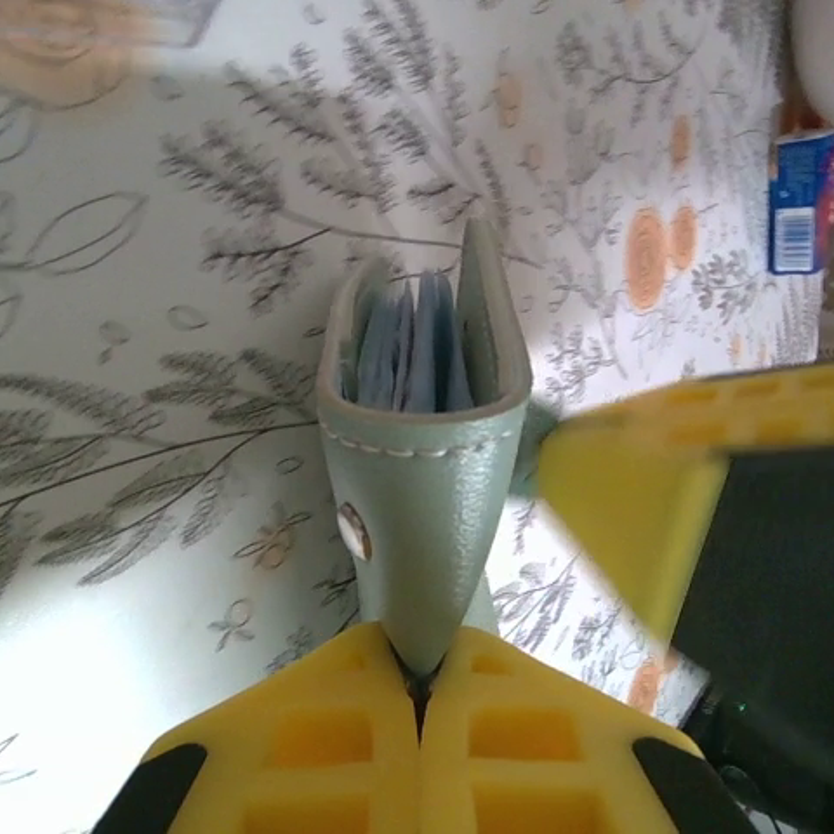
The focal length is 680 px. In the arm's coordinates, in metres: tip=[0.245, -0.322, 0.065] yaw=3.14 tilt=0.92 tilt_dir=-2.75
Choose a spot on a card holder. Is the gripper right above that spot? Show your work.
Card holder: at (426, 478)
Spot straight below the gripper: (208, 581)
Gap right in the image ~ -0.012 m, after correcting for the viewing angle (in raw pixels, the point is right of the landing spot)
Gap up in the image ~ 0.030 m
Image right, in the arm's axes = (cos(yaw), sin(yaw)) = (cos(3.14), sin(3.14)) = (-1.000, 0.002)
Image up, in the arm's axes = (-sin(yaw), cos(yaw)) = (-0.002, -1.000)
Move = gap right * image right + gap up * image up = -0.012 * (-1.000, 0.002) + 0.030 * (-0.002, -1.000) = (0.012, -0.030) m
New position = tip + move = (0.245, -0.322) + (0.012, -0.030) = (0.257, -0.352) m
Length of the move = sqrt(0.012**2 + (-0.030)**2) = 0.032 m
Lined up (within 0.02 m)? 0.032 >= 0.02, so no
